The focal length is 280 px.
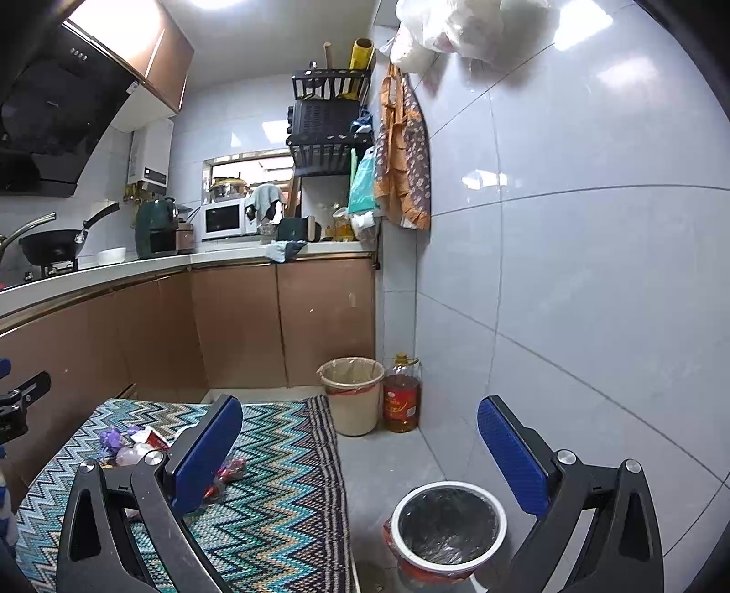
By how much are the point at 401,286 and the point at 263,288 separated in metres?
0.630

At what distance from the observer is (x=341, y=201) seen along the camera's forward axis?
5.645 ft

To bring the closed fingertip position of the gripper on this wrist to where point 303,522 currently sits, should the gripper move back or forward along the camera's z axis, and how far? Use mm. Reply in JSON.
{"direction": "forward", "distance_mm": 152}

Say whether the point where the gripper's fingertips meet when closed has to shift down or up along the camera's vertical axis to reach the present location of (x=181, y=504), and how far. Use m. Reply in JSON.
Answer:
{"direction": "down", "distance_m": 0.021}

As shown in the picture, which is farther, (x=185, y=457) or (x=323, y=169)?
(x=323, y=169)

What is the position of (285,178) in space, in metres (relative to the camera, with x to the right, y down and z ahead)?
(-0.522, -0.973, 1.738)

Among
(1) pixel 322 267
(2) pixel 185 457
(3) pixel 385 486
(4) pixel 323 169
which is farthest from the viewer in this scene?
(4) pixel 323 169

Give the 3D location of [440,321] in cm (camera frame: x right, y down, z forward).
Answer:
(27.2, 1.4, 94.2)

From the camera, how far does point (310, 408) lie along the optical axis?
1.736 ft

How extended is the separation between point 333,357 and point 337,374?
0.511 feet

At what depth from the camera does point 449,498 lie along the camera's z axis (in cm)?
55.4

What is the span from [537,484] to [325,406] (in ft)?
1.655

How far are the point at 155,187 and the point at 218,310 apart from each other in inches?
39.47

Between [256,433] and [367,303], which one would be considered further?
[367,303]

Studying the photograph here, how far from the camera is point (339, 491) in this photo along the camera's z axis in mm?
341

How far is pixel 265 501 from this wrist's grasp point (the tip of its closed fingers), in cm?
31.2

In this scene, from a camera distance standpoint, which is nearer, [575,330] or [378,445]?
[575,330]

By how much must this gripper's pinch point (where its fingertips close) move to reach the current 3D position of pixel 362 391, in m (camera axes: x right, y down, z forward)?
(0.005, 0.248, 0.934)

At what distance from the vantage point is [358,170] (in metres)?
1.056

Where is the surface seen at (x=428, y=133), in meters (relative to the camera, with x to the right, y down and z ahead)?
(0.247, -0.672, 0.843)

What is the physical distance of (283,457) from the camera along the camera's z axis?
0.406 meters

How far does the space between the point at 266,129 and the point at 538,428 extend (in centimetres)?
212.3

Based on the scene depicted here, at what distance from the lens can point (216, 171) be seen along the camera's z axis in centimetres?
164.2

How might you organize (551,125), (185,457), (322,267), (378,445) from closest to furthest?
(185,457) < (551,125) < (378,445) < (322,267)

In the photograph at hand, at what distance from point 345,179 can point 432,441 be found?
1.597m

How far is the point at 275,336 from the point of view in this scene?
1.317 metres

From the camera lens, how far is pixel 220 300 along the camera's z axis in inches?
48.55
